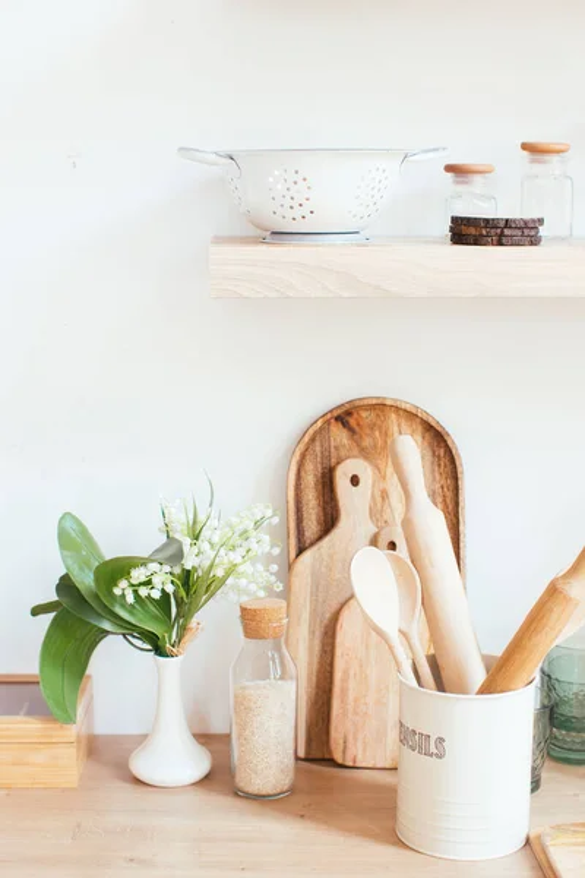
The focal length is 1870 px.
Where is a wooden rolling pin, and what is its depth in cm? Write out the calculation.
Location: (438, 574)
Edge pixels: (399, 436), (467, 691)
Span in pixels = √((467 - 399)² + (691 - 436)²) = 264 px
Real span ≈ 26.6 cm
Distance = focal length × real span / span in pixels = 1870 × 26.6 / 264 = 188.4 cm
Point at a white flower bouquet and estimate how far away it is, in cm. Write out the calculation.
Location: (148, 588)
Edge pixels: (43, 647), (277, 518)
Span in pixels = √((277 - 43)² + (647 - 518)²) = 267 px
Real span ≈ 27.9 cm
Distance = focal length × real span / span in pixels = 1870 × 27.9 / 267 = 195.4 cm
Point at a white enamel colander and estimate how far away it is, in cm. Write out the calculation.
Location: (310, 188)
Edge pixels: (179, 152), (442, 152)
Span in pixels = 442 - 179 = 263 px
Real span ≈ 25.8 cm
Distance = focal length × real span / span in pixels = 1870 × 25.8 / 263 = 183.4 cm
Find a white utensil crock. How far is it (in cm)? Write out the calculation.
Location: (464, 771)
Edge pixels: (461, 859), (486, 659)
Span in pixels = √((486 - 461)² + (859 - 659)²) = 202 px
Real span ≈ 19.5 cm
Distance = focal length × real span / span in pixels = 1870 × 19.5 / 202 = 180.5 cm
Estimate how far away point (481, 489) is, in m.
2.07
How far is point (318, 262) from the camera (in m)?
1.82
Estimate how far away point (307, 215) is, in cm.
184.0
